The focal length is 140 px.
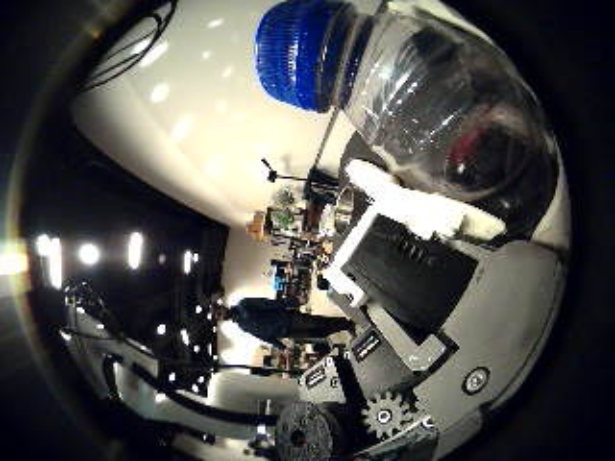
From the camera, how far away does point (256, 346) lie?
501.7 centimetres

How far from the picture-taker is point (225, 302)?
5371 mm

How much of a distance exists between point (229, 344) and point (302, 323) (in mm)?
6160

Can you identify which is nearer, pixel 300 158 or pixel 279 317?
pixel 300 158

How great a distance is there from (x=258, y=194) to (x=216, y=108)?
139.1cm

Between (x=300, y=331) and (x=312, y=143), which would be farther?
(x=300, y=331)

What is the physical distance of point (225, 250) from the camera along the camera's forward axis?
5688 millimetres

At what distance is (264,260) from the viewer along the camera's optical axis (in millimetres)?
5820

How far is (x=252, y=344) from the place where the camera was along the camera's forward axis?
16.467 ft

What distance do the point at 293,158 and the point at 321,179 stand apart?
307 mm

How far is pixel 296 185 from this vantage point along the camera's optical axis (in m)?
1.567

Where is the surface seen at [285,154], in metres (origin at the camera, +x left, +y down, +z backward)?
(0.157, -0.570, -1.081)

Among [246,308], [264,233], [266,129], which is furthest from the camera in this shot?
[264,233]

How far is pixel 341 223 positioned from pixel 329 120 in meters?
0.596

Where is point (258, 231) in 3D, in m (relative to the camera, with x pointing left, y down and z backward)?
(0.857, 0.069, -2.640)

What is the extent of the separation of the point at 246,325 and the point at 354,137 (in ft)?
6.263

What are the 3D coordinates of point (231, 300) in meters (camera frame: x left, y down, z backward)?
(3.082, 3.045, -5.414)

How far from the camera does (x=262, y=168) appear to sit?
1.307 m

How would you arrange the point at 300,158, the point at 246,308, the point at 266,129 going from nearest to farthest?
1. the point at 266,129
2. the point at 300,158
3. the point at 246,308

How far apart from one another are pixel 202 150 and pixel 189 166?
1.523 ft

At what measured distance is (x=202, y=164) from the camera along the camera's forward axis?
1.281 metres

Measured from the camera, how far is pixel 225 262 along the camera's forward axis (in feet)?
18.454

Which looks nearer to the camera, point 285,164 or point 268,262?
point 285,164
